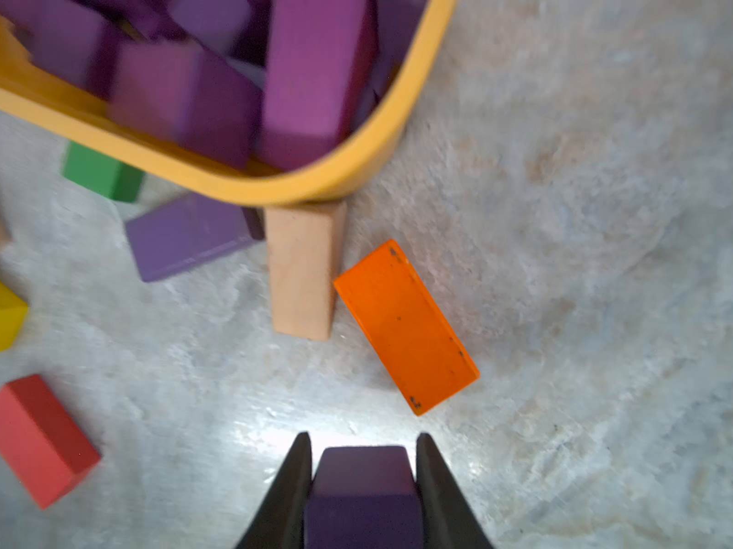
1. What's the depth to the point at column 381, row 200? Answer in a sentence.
From the viewpoint of this photo, the point at column 381, row 200 is 137 mm away.
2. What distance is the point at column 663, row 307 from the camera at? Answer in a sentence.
The point at column 663, row 307 sits 125 mm from the camera.
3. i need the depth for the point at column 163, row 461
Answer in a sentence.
The point at column 163, row 461 appears at a camera distance of 158 mm.
